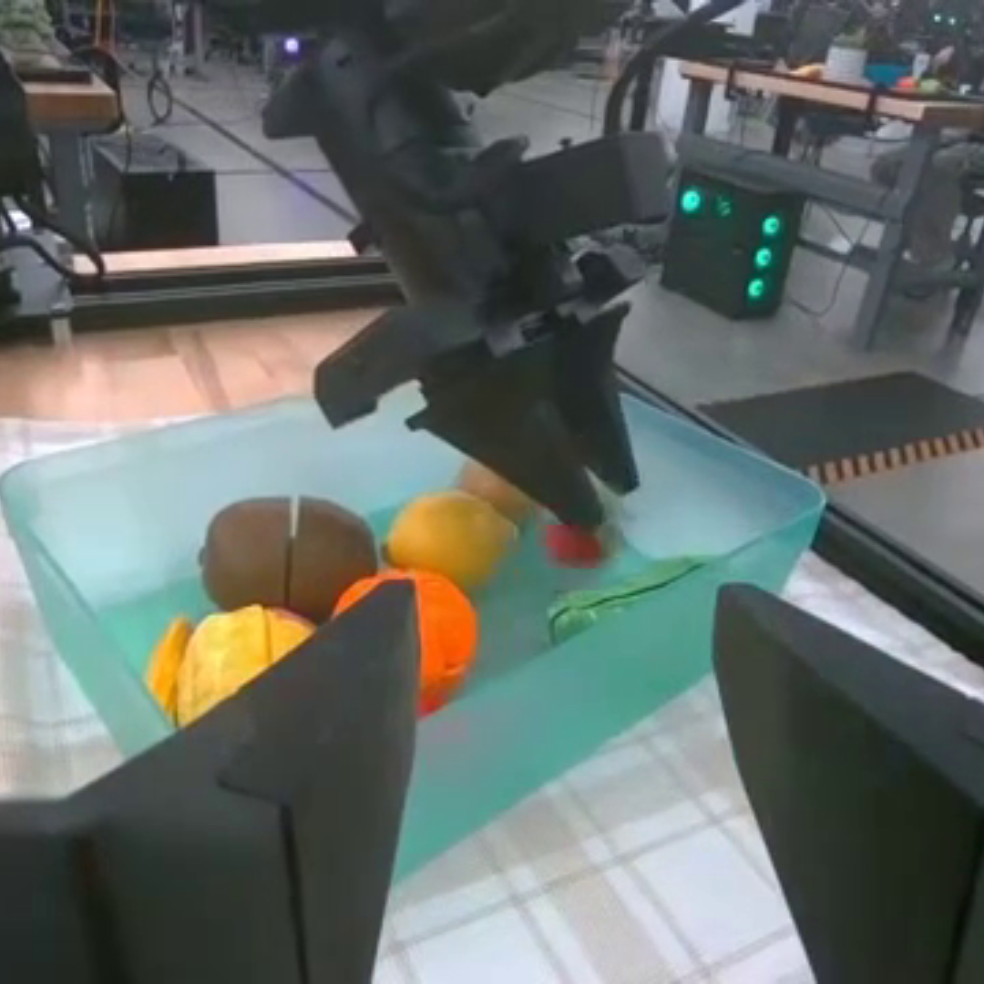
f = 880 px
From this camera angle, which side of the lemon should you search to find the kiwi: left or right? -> left
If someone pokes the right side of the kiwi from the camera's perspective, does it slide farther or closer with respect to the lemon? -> farther
